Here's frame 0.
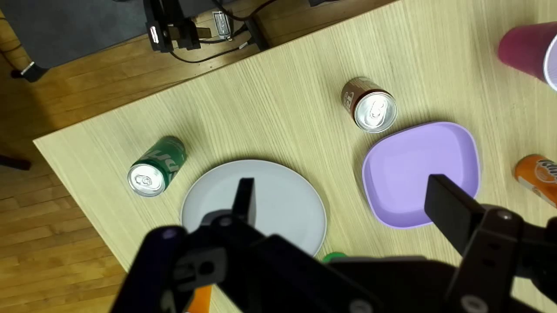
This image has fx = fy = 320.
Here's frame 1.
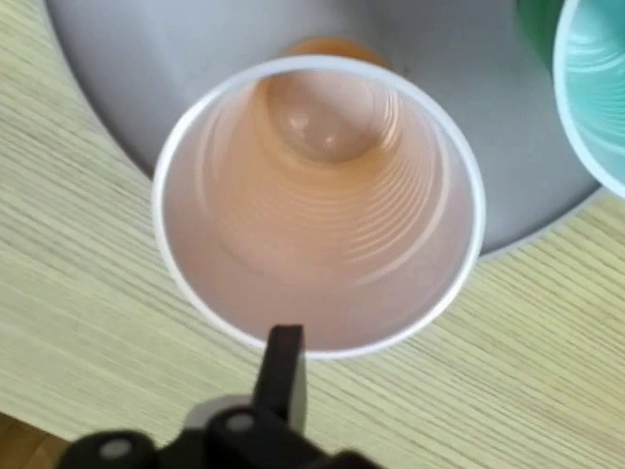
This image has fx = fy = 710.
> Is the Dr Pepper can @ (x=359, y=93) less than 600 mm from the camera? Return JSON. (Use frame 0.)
{"value": true}
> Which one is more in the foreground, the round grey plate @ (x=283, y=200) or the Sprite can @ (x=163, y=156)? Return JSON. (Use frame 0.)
{"value": "Sprite can"}
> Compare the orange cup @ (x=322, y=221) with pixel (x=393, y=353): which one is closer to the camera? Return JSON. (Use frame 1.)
{"value": "orange cup @ (x=322, y=221)"}
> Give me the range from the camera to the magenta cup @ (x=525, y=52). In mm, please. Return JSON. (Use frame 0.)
{"value_mm": 410}
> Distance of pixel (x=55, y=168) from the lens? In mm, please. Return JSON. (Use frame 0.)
{"value_mm": 575}
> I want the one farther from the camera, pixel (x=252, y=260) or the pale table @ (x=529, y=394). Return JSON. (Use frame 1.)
{"value": "pale table @ (x=529, y=394)"}
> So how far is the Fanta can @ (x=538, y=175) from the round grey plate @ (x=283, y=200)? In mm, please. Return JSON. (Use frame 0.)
{"value_mm": 408}
